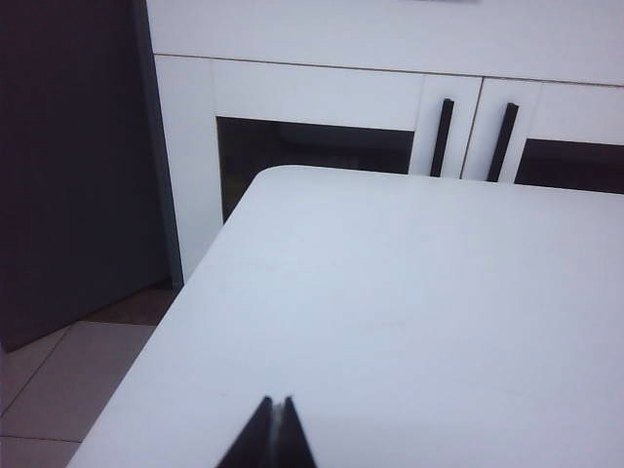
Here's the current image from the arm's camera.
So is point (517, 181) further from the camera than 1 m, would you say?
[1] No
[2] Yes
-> 1
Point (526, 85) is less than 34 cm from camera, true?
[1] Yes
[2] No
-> 2
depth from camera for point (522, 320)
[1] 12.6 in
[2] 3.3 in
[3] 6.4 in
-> 1
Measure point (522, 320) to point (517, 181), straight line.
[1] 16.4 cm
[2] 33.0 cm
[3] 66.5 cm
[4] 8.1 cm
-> 2
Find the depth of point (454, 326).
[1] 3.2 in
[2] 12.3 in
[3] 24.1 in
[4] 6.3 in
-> 2
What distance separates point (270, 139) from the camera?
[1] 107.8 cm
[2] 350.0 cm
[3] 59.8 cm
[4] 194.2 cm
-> 3
